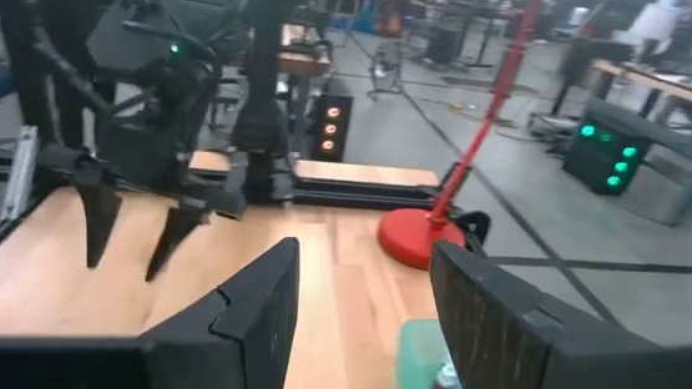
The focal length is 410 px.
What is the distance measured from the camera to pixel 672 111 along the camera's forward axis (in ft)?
10.831

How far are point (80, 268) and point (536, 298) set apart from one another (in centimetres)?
60.7

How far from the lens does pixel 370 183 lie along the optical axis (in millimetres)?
838

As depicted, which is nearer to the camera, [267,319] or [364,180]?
[267,319]

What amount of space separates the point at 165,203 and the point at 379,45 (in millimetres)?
5215

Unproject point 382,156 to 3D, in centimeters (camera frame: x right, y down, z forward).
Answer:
(28.0, -29.9, 321.6)

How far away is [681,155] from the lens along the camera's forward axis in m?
2.954

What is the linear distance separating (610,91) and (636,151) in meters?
0.841

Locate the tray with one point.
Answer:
[428, 359]

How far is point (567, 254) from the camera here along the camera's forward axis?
239.2cm

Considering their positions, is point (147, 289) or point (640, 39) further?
point (640, 39)

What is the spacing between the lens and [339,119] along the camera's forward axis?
2.856 metres

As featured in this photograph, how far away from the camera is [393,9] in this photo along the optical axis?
17.892 ft

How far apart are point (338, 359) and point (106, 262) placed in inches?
13.73

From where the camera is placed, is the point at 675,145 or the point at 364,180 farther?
the point at 675,145

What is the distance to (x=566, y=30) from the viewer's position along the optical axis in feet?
13.535

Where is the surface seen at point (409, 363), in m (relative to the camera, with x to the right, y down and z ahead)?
(0.066, 0.177, 0.426)

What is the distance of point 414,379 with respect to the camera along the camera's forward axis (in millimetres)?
420
